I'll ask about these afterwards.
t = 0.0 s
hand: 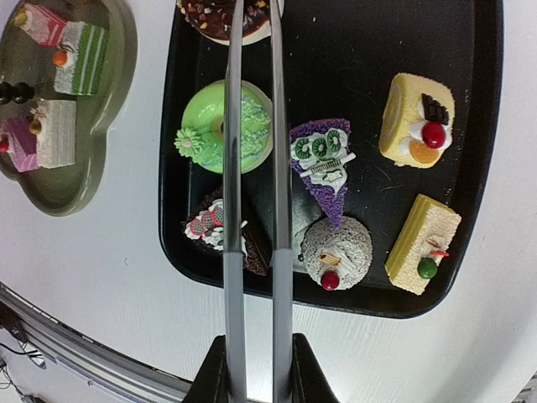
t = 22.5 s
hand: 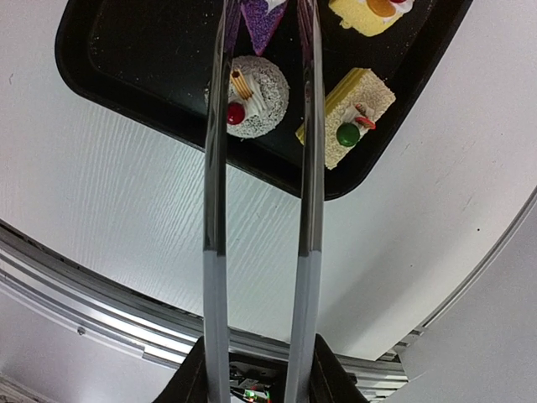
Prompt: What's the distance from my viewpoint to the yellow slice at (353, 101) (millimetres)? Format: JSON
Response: {"result_mm": 162}

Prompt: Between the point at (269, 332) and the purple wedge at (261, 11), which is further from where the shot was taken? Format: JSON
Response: {"result": "point at (269, 332)"}

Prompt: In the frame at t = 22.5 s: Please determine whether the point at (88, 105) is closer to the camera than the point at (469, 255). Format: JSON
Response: {"result": true}

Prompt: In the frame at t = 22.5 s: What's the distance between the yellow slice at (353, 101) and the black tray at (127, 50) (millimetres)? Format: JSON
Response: {"result_mm": 157}

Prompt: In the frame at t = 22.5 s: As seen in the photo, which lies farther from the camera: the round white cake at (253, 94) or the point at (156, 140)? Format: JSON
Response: {"result": "point at (156, 140)"}

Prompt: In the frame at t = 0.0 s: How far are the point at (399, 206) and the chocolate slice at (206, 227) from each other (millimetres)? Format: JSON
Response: {"result_mm": 145}

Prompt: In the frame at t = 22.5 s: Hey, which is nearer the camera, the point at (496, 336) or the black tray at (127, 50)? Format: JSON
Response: {"result": "black tray at (127, 50)"}

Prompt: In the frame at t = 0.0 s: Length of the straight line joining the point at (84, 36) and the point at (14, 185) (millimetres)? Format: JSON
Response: {"result_mm": 251}

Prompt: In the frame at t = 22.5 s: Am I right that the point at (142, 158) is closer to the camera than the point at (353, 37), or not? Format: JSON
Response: {"result": false}

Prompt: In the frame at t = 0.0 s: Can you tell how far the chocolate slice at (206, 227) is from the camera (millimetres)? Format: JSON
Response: {"result_mm": 197}

